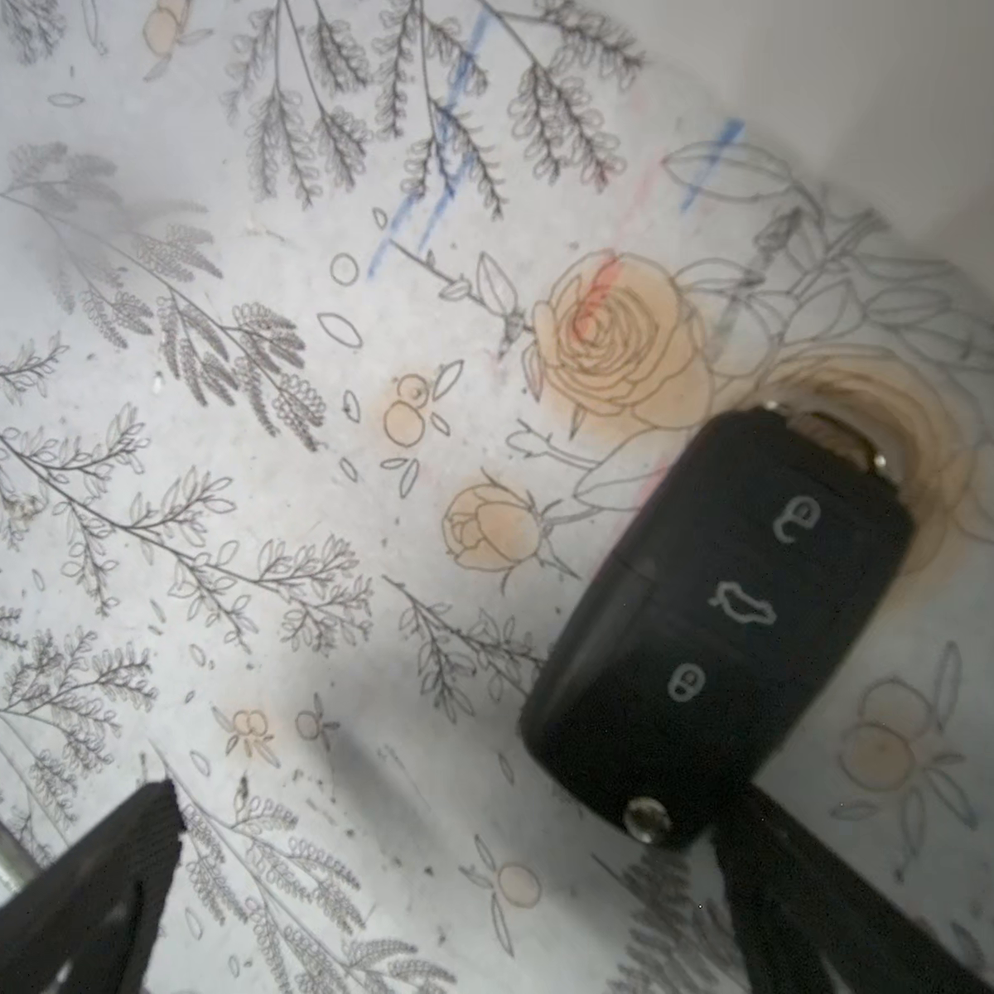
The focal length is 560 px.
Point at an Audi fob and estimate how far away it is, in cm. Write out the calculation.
Location: (745, 577)
Edges: (585, 802), (854, 427)
Size in pixels = √((854 − 585)² + (802 − 427)²) = 462 px
Real size ≈ 7.2 cm
Distance from the camera = focal length × real size / size in pixels = 560 × 7.2 / 462 = 8.7 cm
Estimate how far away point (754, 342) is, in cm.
9.4
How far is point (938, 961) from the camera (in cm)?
6.0
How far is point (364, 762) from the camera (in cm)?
11.8
